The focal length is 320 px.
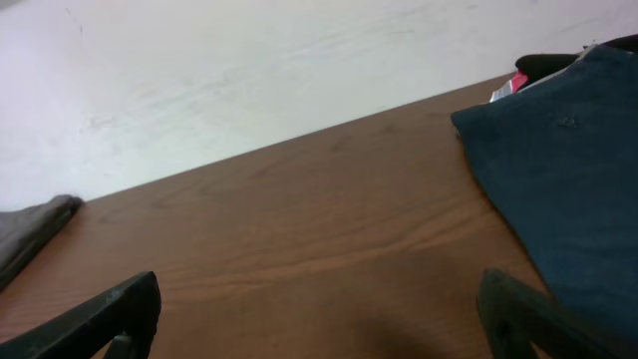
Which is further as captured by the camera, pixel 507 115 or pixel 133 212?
pixel 133 212

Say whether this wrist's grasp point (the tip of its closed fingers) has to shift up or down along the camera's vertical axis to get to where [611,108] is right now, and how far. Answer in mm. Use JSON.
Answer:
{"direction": "up", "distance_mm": 110}

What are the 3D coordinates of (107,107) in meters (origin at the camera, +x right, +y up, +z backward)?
(-0.377, 0.128, -0.579)

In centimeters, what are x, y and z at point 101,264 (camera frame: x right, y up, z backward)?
(-30.9, -12.5, -46.1)

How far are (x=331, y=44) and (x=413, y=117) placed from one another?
0.182 meters

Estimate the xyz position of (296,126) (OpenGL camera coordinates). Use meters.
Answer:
(-0.036, 0.096, -0.601)

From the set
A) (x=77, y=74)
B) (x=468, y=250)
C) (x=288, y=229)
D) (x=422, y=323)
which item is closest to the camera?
(x=422, y=323)

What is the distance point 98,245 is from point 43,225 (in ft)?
0.513

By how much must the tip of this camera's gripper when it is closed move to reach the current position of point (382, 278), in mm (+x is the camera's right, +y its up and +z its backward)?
(61, -58, -203)

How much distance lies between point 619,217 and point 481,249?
0.103m

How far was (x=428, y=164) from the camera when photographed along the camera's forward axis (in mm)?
426

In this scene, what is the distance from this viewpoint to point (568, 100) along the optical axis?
0.380 m

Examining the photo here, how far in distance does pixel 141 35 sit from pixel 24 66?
216mm

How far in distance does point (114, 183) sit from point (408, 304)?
25.17 inches

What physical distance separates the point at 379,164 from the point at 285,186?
142mm

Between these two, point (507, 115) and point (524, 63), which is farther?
point (524, 63)

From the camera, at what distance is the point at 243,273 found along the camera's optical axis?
35.9cm

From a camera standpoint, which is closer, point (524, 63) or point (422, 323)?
point (422, 323)

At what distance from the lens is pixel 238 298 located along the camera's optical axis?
1.083 feet

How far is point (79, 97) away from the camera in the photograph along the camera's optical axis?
569mm

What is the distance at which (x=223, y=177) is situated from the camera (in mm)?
579

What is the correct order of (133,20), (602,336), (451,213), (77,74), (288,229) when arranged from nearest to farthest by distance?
(602,336) → (451,213) → (288,229) → (133,20) → (77,74)

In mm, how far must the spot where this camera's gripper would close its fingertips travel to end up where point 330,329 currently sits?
198

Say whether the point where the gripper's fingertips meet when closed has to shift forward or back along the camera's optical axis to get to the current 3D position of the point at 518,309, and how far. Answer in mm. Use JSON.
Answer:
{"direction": "back", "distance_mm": 19}

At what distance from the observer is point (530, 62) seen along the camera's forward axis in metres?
0.519

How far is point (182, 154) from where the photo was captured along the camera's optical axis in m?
0.629

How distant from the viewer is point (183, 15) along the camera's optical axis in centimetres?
50.4
